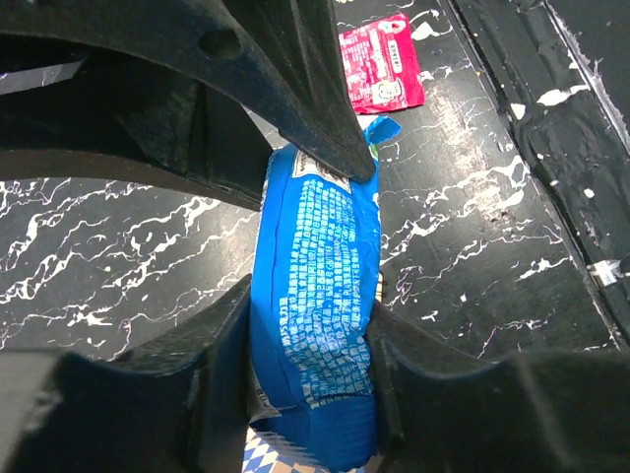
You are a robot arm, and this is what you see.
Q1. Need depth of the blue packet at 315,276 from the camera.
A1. approximately 10.5 centimetres

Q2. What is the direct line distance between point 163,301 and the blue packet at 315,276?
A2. approximately 37.0 centimetres

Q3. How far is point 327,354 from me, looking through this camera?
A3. approximately 9.6 centimetres

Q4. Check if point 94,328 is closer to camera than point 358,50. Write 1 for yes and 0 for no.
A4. 0

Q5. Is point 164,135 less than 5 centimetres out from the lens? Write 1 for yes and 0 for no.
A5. 0

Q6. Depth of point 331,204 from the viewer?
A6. approximately 11.9 centimetres

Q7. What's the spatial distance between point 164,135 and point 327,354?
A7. approximately 8.4 centimetres

